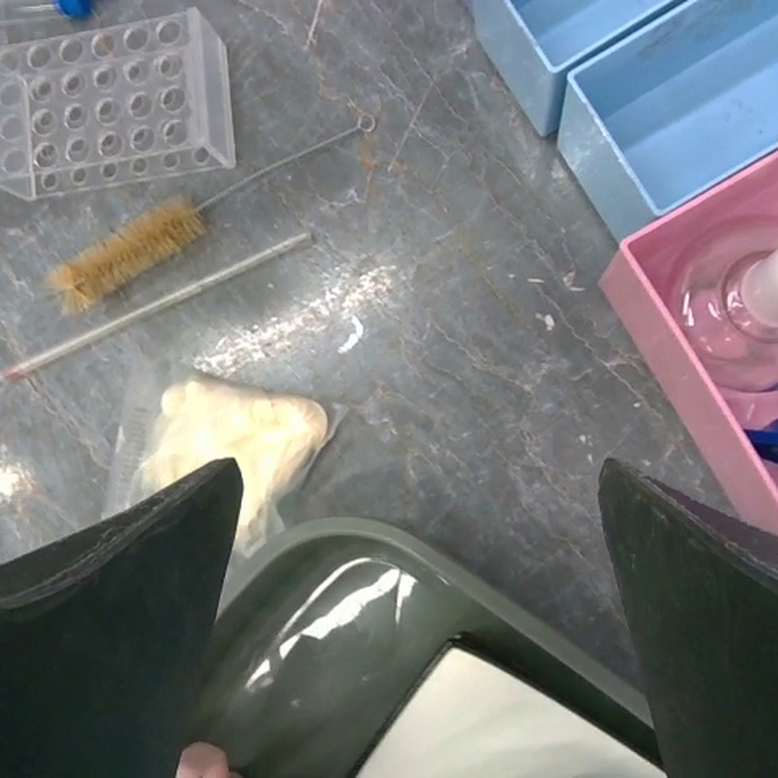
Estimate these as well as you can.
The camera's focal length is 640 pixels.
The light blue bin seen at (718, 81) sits 30.0 centimetres from the gripper's fingertips.
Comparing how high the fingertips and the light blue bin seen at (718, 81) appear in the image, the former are lower.
